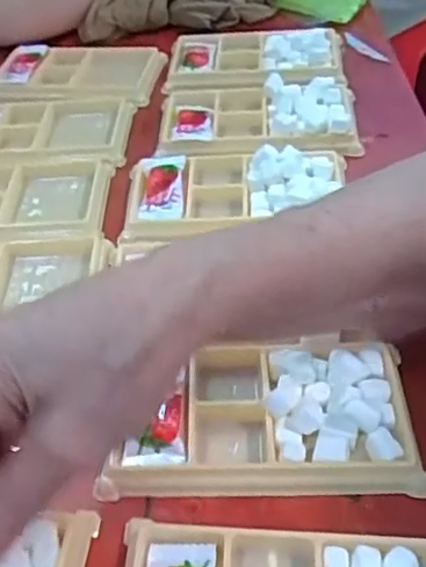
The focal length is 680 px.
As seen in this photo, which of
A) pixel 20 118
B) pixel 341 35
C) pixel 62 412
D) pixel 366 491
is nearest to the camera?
pixel 62 412

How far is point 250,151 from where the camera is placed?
46.2 centimetres

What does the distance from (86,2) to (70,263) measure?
0.988ft

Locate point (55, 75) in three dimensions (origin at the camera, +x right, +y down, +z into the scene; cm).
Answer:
(-12.8, -16.8, 55.4)

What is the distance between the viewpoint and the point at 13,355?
201 mm

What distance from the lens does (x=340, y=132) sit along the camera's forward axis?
18.24 inches

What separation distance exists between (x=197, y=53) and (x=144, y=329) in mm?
405

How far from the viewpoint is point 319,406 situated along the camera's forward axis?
30.6 centimetres

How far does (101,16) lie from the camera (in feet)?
1.97

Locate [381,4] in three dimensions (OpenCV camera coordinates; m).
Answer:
(0.248, -0.415, 1.067)

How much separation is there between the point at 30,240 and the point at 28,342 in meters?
0.21

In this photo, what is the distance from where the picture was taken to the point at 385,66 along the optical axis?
0.56m

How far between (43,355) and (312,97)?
35.3cm

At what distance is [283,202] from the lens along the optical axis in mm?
406

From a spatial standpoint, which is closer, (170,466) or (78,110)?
(170,466)

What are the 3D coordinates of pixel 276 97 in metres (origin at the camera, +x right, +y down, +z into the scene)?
(0.044, -0.130, 0.494)

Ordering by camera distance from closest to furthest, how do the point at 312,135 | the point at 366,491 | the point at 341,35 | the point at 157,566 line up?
the point at 157,566 < the point at 366,491 < the point at 312,135 < the point at 341,35

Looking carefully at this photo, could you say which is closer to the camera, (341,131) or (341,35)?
(341,131)

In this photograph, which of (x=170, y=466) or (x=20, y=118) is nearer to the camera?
(x=170, y=466)

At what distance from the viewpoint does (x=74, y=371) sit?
0.20 m

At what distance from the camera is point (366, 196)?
10.93 inches

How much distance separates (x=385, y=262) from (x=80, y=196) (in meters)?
0.25

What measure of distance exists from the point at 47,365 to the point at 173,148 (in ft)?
0.95
